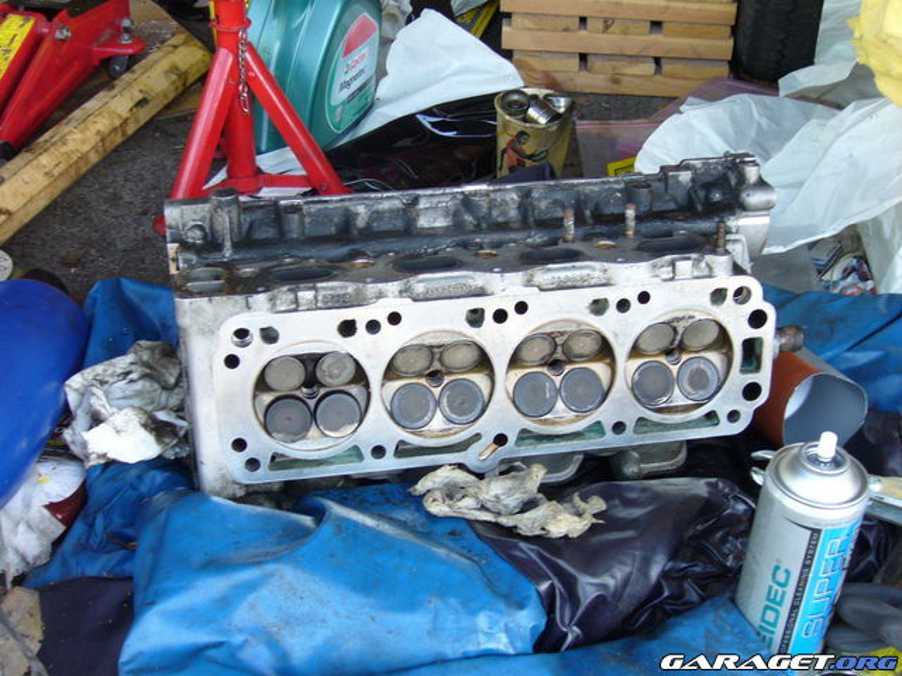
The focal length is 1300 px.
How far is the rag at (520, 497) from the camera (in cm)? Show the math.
Endpoints: (418, 481), (601, 522)
Real span ≈ 13.8 cm
Span in the image = √((601 − 418)² + (522 − 481)²) = 188 px
Depth = focal length × real span / span in the image = 1300 × 13.8 / 188 = 95.4 cm
